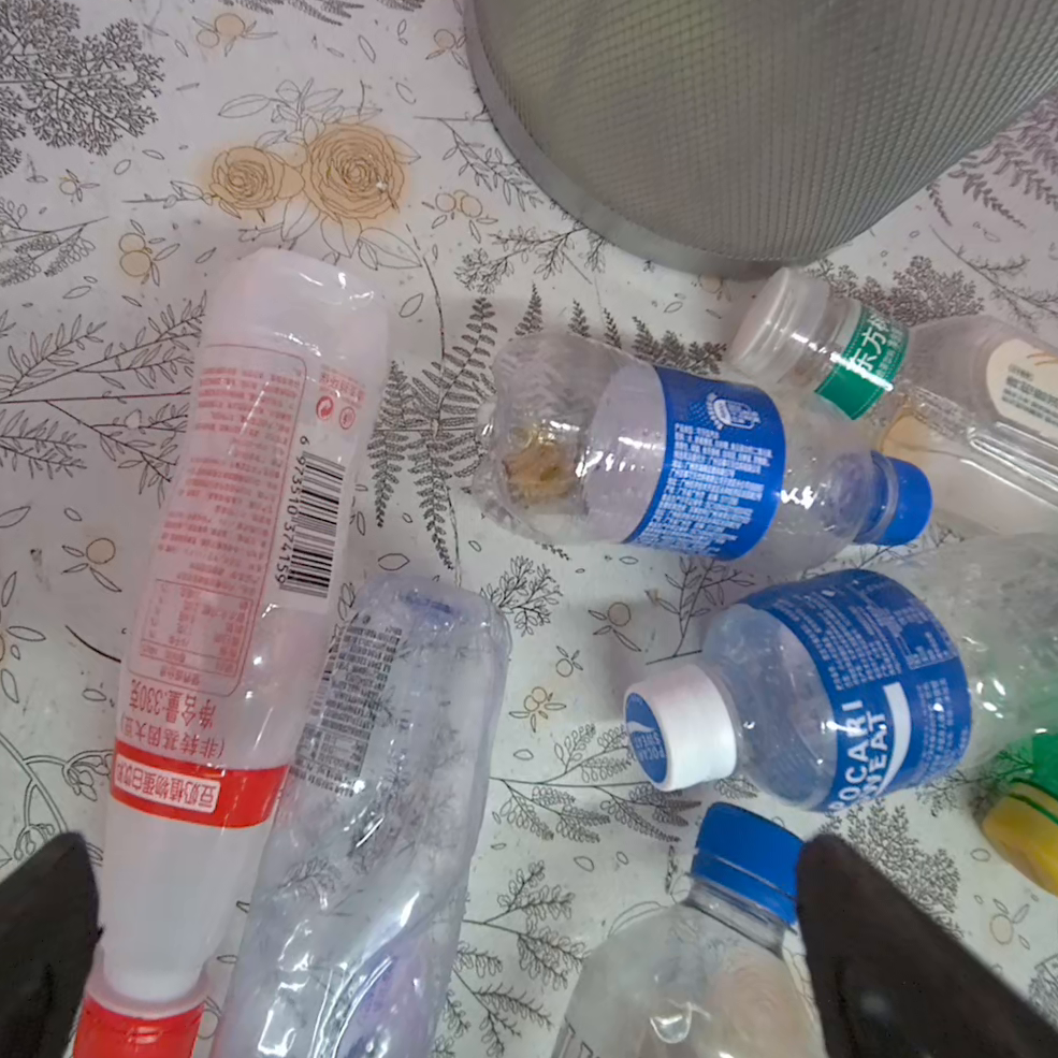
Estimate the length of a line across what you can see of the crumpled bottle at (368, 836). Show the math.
Actual size: about 5.4 cm
Opposite edges: (276, 816), (471, 859)
Apparent size = sqrt((471 - 276)^2 + (859 - 816)^2) = 200 px
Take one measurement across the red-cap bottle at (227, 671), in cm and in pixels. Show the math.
Actual size: about 4.7 cm
Opposite edges: (129, 648), (309, 690)
Apparent size = sqrt((309 - 129)^2 + (690 - 648)^2) = 185 px
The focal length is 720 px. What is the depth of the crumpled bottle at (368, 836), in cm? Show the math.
Depth = focal length * actual size / apparent size = 720 * 5.4 / 200 = 19.4 cm
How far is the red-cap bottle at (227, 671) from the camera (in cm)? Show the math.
Depth = focal length * actual size / apparent size = 720 * 4.7 / 185 = 18.3 cm
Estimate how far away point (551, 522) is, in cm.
22.7
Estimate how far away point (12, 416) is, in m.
0.239
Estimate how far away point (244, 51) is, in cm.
29.2
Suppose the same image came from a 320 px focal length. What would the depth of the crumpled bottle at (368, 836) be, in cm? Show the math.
Depth = focal length * actual size / apparent size = 320 * 5.4 / 200 = 8.6 cm
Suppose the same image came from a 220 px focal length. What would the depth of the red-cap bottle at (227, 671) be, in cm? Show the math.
Depth = focal length * actual size / apparent size = 220 * 4.7 / 185 = 5.6 cm
